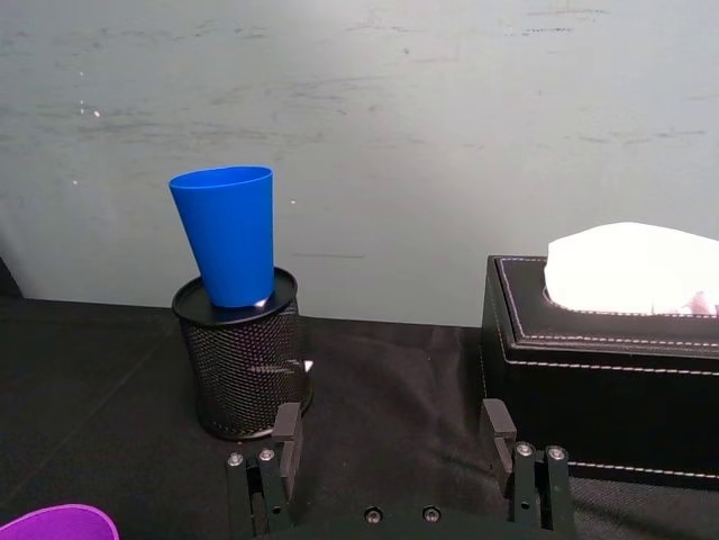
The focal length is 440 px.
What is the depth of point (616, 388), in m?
0.24
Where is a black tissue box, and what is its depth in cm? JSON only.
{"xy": [608, 381], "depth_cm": 23.9}
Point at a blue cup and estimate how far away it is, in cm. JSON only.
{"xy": [229, 236], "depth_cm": 26.1}
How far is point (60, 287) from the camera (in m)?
0.89
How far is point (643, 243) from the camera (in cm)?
28.1
